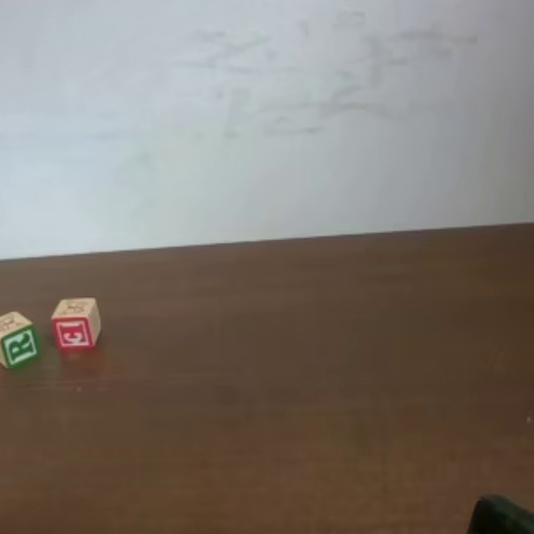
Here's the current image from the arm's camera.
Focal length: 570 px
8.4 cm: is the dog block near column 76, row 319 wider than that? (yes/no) No
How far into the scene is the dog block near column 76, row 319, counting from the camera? The camera is 45 cm from the dog block near column 76, row 319.
